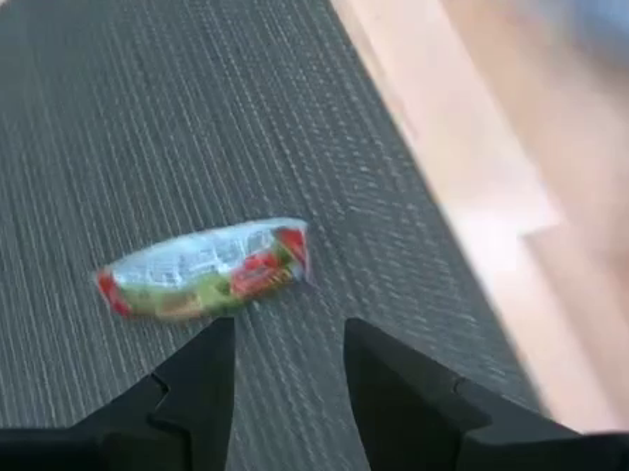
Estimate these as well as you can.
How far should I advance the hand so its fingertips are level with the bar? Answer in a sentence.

I'd say 0.14 meters.

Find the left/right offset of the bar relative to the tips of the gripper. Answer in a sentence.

It comes to 0.03 meters left.

